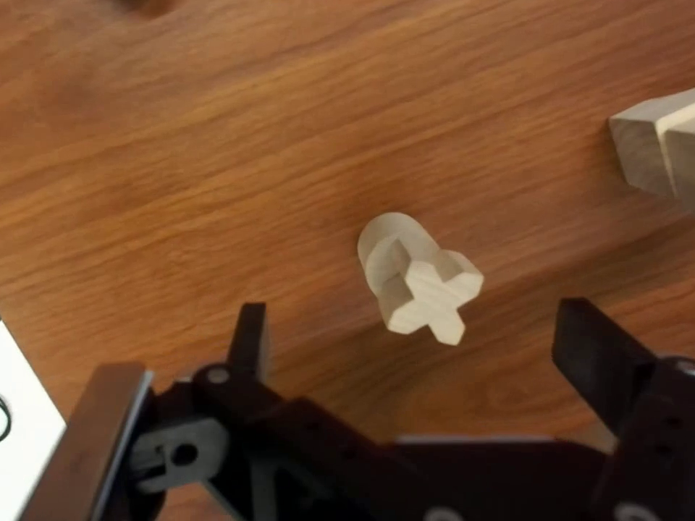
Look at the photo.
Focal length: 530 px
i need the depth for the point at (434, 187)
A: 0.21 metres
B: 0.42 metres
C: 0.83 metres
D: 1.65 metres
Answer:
A
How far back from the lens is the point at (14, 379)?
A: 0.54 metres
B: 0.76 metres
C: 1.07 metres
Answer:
C
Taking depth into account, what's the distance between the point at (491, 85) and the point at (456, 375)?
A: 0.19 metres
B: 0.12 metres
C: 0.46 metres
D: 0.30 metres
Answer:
B
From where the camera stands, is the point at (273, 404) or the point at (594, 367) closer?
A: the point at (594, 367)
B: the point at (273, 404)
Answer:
B
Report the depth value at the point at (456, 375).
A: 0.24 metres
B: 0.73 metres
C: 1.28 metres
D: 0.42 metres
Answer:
A
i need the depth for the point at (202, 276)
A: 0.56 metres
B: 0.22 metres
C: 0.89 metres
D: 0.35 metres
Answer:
B
